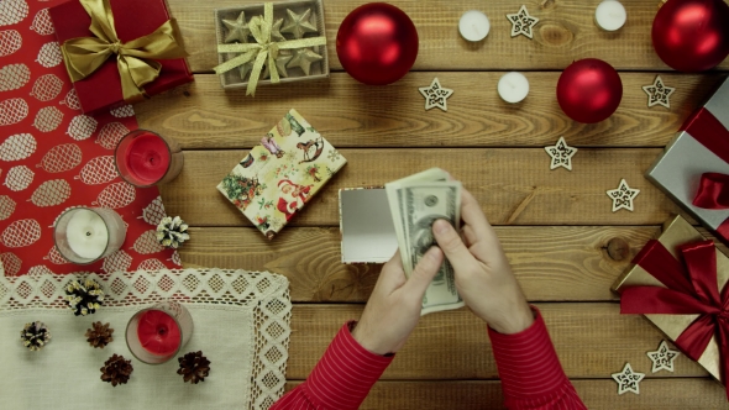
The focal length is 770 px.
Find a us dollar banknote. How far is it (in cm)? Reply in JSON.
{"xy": [418, 229], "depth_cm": 81.6}
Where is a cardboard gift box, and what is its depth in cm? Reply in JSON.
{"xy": [281, 174], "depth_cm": 95.0}
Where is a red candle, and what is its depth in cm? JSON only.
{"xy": [147, 158], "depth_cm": 95.0}
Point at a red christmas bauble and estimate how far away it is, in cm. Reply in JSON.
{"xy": [589, 90], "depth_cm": 89.1}
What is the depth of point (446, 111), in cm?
95.6
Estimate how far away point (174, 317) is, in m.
0.922
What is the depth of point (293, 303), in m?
0.967
